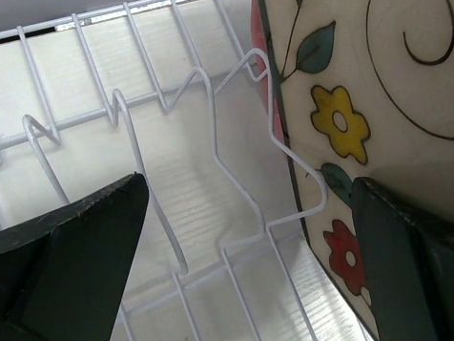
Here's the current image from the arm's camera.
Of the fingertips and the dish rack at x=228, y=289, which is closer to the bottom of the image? the dish rack at x=228, y=289
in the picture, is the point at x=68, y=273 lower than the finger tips yes
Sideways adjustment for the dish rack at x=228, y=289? 1.4 centimeters left
